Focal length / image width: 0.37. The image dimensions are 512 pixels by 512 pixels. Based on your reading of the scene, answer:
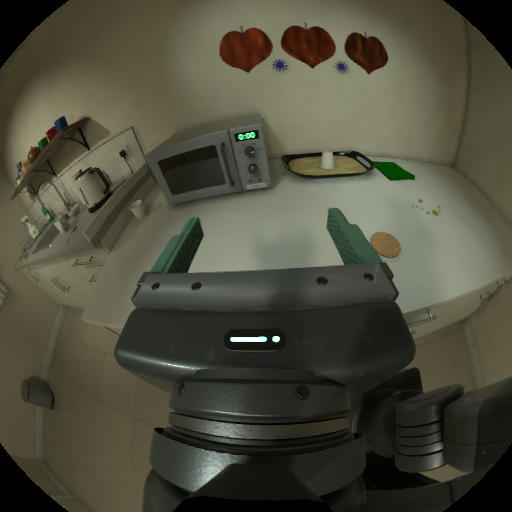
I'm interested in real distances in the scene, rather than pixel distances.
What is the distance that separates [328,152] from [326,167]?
0.074 m

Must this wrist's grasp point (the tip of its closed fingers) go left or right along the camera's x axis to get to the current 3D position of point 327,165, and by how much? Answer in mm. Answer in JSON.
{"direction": "right", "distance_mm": 323}

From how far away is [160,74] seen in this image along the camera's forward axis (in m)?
0.540

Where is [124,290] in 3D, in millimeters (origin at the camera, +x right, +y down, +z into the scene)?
(-424, 111, 508)

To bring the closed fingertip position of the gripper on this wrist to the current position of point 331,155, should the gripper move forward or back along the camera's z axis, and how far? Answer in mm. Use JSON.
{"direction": "forward", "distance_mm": 577}

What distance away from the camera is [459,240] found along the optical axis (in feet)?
1.334

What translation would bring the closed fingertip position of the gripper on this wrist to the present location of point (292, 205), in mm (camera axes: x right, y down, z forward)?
(119, -144, 475)

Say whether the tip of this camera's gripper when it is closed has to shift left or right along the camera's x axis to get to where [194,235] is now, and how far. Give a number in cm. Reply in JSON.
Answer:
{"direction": "left", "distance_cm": 5.6}

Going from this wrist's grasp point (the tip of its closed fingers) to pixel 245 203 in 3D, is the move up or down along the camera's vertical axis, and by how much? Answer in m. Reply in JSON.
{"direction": "up", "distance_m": 0.164}

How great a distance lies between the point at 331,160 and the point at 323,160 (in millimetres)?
38

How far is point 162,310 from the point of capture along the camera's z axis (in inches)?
2.61

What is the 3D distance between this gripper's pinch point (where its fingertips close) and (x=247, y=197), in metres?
0.587

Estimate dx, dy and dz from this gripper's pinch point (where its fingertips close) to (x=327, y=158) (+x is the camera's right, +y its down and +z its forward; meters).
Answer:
(0.318, -0.413, 0.588)

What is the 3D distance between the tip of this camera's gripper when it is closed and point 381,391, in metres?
0.461

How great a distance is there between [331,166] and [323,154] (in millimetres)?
68

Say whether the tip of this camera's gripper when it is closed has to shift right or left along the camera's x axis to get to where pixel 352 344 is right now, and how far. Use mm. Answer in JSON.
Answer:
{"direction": "right", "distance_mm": 22}

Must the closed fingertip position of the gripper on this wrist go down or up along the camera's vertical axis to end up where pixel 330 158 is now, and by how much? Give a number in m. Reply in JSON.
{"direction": "up", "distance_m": 0.414}

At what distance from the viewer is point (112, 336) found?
1.241 meters

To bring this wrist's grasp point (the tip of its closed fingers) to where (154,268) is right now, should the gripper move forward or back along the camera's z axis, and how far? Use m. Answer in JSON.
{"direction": "back", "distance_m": 0.053}

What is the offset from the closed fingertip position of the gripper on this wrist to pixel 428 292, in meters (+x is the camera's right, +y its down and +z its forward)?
(0.435, 0.123, 0.180)
